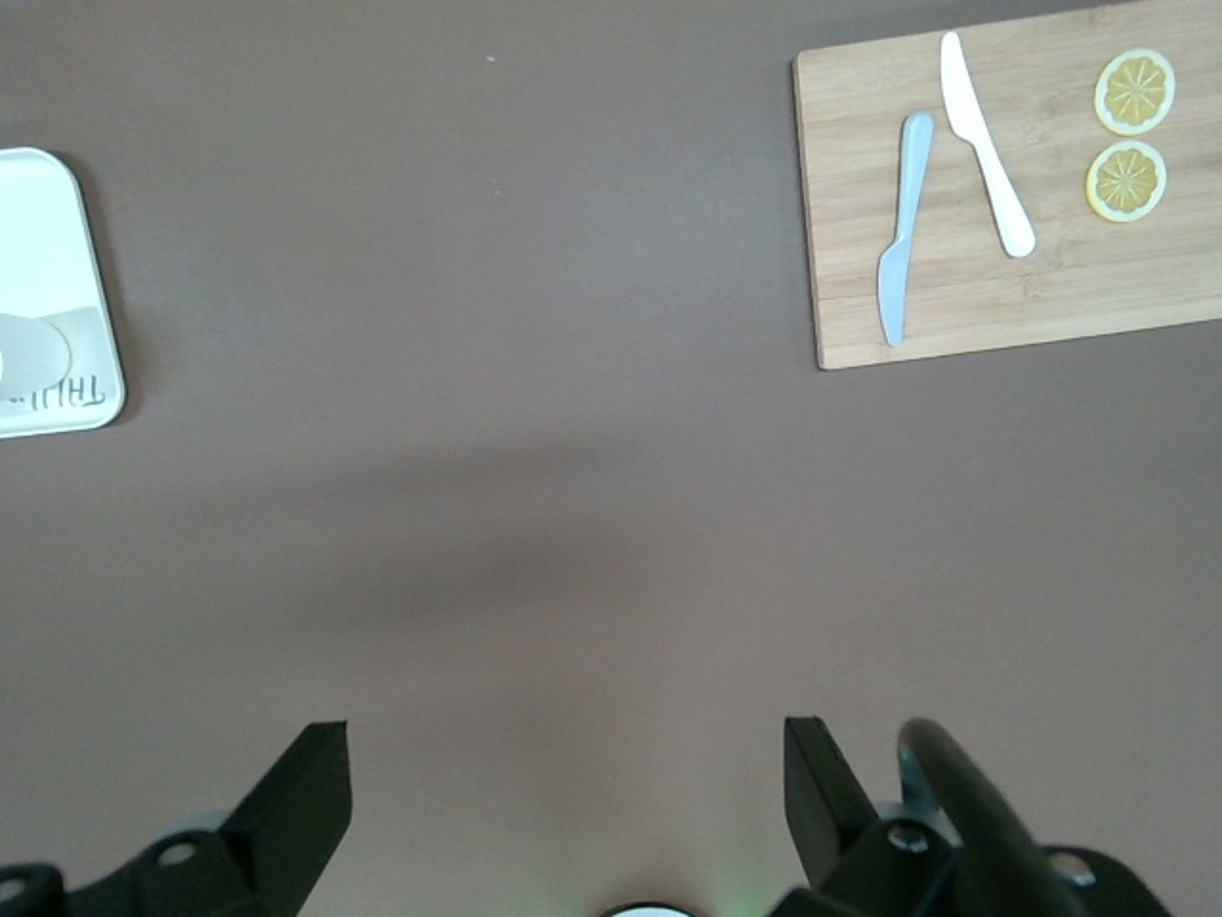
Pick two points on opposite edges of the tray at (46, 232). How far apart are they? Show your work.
True size ≈ 21.4 cm
Opposite edges: (63, 163), (63, 432)
Size in the image = 432 - 163 = 269 px
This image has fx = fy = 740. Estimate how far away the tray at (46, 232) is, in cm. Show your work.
Depth = focal length × true size / size in the image = 740 × 21.4 / 269 = 58.9 cm
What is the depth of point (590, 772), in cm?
66.4
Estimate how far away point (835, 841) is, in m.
0.115
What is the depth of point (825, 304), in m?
0.577
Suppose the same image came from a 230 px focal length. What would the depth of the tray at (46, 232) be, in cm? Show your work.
Depth = focal length × true size / size in the image = 230 × 21.4 / 269 = 18.3 cm
